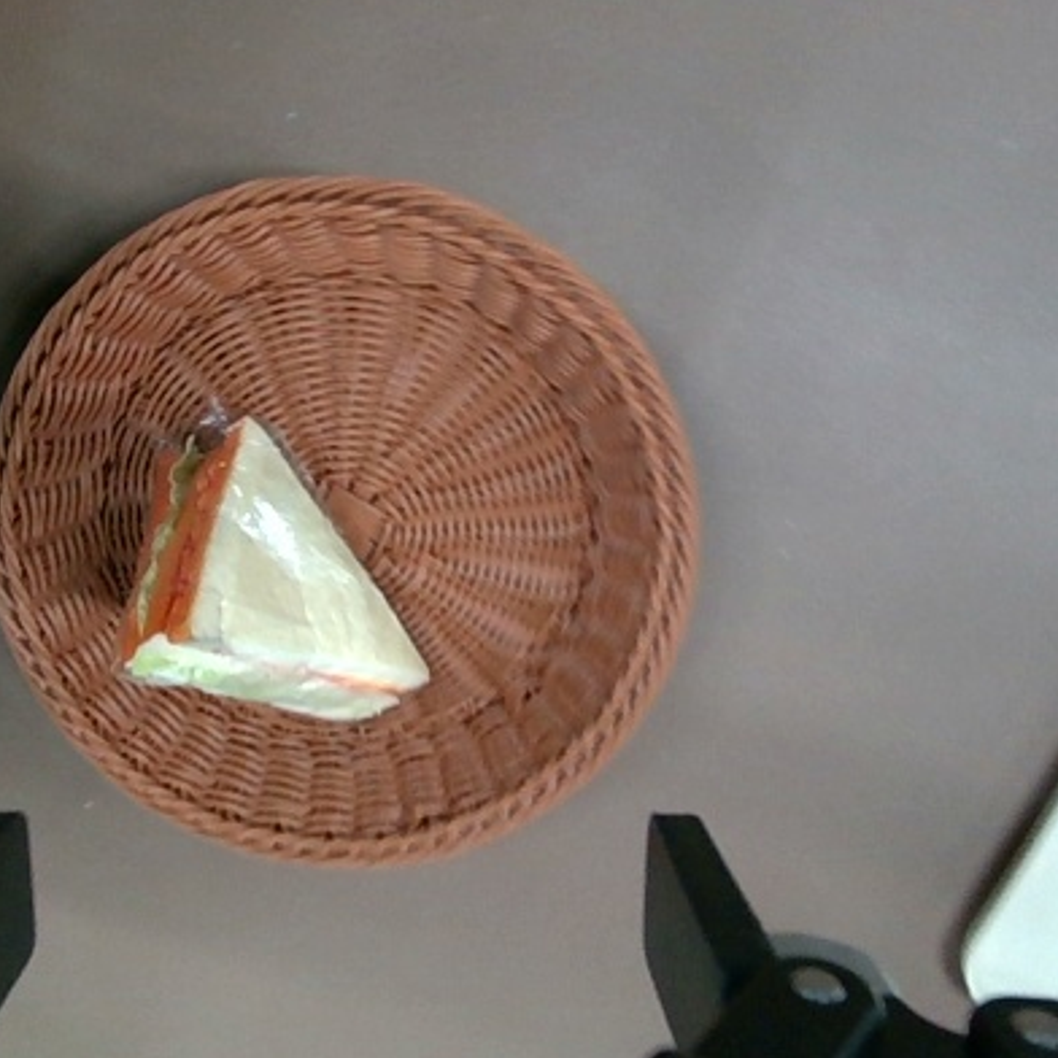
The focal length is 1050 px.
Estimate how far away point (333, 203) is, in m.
0.39
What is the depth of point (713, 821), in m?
0.51
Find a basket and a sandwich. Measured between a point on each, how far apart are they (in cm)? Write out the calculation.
Basket: pixel (468, 400), depth ≈ 44.9 cm
Sandwich: pixel (252, 608), depth ≈ 37.9 cm
Offset in the image plane ≈ 11.5 cm
Depth offset = 44.9 - 37.9 = 7.0 cm
Total distance = √(offset in the image plane² + depth offset²) = √(11.5² + 7.0²) = 13.5 cm
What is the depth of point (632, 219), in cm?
44.6
